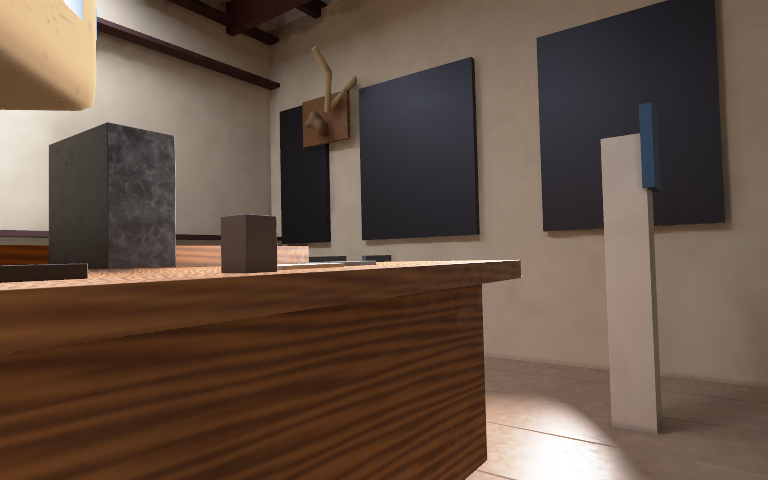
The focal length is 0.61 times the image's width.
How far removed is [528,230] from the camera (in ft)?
13.973

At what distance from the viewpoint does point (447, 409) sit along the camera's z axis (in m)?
1.785

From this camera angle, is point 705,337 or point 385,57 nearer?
point 705,337

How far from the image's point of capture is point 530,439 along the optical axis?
2.473 meters

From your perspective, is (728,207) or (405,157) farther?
(405,157)

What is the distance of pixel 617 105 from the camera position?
3783mm

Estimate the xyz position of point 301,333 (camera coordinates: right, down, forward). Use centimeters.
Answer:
(-20.7, 23.5, 119.4)

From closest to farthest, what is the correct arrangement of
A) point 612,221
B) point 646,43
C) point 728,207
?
point 612,221 < point 728,207 < point 646,43

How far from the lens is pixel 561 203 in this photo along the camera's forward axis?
402.6cm

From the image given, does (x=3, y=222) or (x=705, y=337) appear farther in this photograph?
(x=3, y=222)

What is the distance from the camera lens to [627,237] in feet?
8.508

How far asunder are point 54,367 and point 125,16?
5.187 m

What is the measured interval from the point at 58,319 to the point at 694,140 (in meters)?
4.011

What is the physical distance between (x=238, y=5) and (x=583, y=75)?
13.301 ft

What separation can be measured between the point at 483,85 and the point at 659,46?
1.467 meters

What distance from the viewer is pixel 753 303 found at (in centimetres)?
332.2

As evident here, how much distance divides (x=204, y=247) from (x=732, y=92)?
3.705 m

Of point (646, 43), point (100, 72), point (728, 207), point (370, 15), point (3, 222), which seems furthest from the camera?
point (370, 15)

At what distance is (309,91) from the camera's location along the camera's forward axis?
5886 millimetres

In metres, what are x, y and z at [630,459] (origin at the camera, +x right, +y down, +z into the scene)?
(1.144, 1.019, 2.209)

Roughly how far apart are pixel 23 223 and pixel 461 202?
385.4 centimetres

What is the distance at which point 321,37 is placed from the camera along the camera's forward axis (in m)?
5.779

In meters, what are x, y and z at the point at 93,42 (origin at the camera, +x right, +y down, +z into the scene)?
(-0.285, -0.194, 0.467)
